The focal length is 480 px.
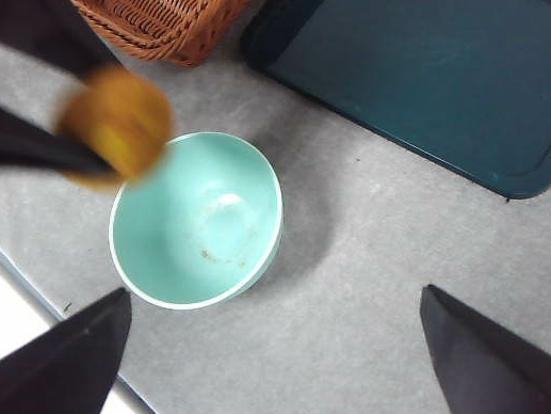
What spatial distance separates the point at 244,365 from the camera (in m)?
0.329

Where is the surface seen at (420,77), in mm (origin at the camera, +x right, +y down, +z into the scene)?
(110, -98, 360)

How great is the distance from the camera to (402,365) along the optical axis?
0.999 ft

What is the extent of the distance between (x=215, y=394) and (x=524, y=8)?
0.357 meters

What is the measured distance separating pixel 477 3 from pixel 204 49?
22.3cm

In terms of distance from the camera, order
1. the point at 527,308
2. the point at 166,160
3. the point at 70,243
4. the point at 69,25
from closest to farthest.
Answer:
the point at 69,25 < the point at 527,308 < the point at 166,160 < the point at 70,243

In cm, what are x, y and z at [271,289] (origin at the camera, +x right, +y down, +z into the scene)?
(-0.3, 5.8, 34.1)

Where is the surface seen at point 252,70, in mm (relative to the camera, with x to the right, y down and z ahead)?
(-20, -116, 405)

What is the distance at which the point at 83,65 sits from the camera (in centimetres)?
21.9

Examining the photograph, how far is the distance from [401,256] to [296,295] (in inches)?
2.98

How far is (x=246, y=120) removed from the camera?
391 millimetres

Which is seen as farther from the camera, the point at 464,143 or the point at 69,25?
the point at 464,143

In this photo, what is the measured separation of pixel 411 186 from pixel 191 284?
0.550 ft

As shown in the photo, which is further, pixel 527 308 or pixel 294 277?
pixel 294 277

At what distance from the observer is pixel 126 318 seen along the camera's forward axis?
120 millimetres

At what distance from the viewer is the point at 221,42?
16.64 inches

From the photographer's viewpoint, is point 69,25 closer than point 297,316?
Yes

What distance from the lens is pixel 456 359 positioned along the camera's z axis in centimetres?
10.3

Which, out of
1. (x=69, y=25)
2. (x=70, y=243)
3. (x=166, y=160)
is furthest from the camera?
(x=70, y=243)

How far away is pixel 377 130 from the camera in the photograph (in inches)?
13.94

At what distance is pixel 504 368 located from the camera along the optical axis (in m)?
0.085

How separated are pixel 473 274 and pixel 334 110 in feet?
0.511

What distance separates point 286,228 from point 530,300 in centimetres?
16.3
